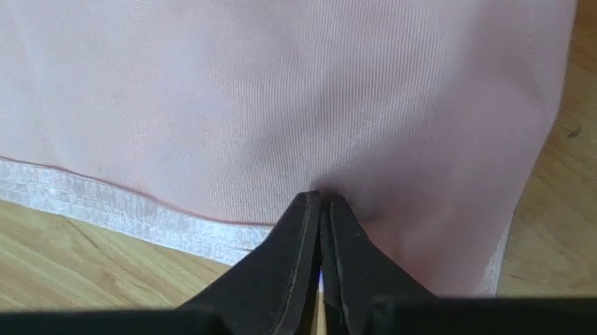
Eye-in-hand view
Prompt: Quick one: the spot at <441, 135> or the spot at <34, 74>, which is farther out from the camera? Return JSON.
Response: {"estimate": "spot at <34, 74>"}

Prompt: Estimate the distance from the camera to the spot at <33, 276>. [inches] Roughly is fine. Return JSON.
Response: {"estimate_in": 9}

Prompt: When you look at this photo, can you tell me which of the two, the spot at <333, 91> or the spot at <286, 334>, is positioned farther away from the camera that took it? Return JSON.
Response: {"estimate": "spot at <333, 91>"}

